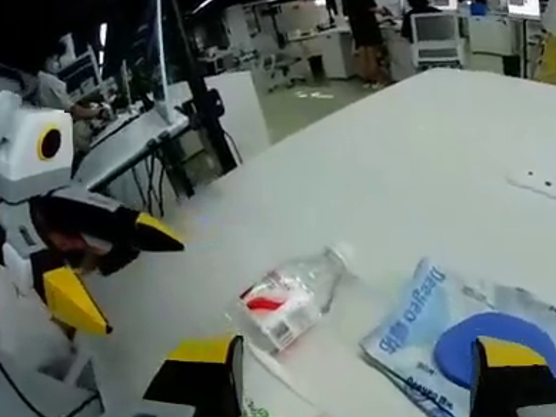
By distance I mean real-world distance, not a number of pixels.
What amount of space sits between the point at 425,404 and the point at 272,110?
3.71 m

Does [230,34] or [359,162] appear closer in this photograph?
[359,162]

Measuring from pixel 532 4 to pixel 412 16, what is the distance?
1.35m

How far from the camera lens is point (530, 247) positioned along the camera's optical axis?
231 millimetres

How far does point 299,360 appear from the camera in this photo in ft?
0.80

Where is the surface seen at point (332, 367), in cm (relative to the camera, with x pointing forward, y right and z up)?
(22.6, 3.9, -13.5)

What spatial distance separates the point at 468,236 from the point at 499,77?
73.5 centimetres

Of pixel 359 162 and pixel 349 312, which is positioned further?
pixel 359 162

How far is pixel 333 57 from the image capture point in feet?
12.65

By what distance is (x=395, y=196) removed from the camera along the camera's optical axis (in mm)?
379

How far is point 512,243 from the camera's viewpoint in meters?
0.25

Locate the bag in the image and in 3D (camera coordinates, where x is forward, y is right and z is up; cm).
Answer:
(456, 347), at (18.5, 13.2, -11.1)

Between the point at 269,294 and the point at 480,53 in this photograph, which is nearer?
the point at 269,294

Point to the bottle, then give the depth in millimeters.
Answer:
(288,293), 240 millimeters

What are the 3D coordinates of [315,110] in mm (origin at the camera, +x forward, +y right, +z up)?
(3129, 372, 1058)

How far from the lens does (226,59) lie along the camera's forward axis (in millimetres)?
4824

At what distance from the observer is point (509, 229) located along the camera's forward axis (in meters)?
0.26

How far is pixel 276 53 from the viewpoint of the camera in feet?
15.20

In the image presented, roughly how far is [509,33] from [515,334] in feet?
16.41
